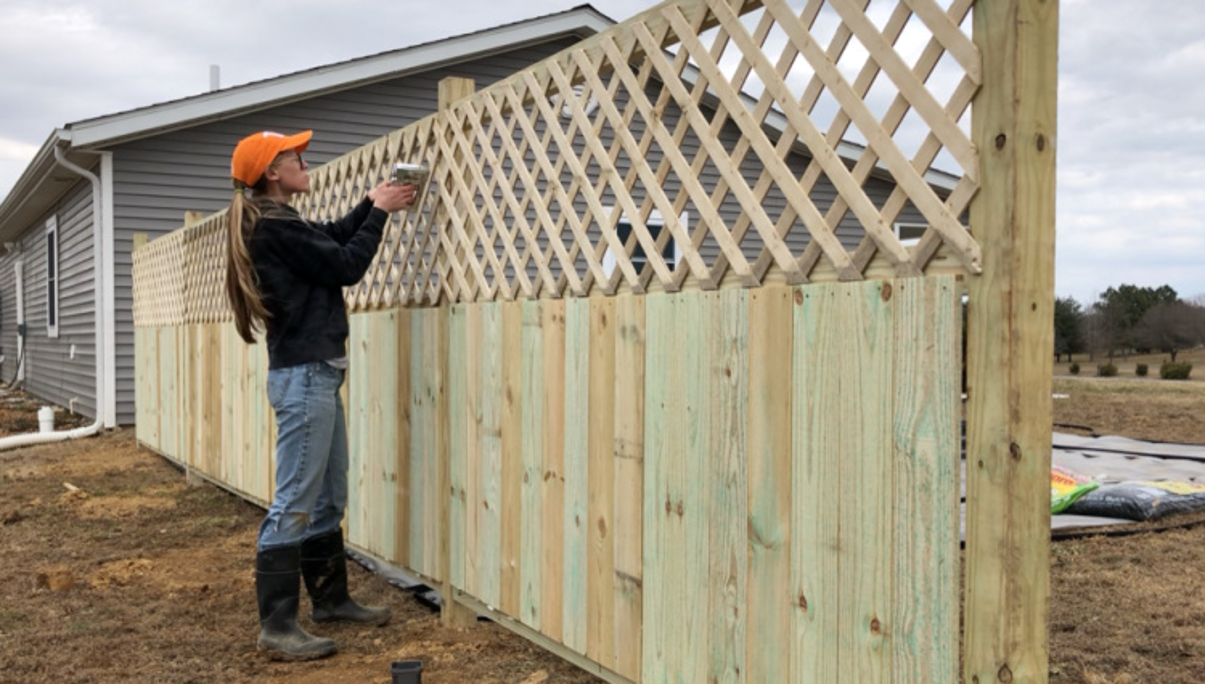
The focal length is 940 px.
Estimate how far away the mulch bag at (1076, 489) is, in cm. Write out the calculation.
Edges: (1050, 486), (1099, 486)
Real size ~ 28.4 cm
Apparent size = 1099 - 1050 = 49 px
Distance = focal length * real size / apparent size = 940 * 28.4 / 49 = 544.8 cm
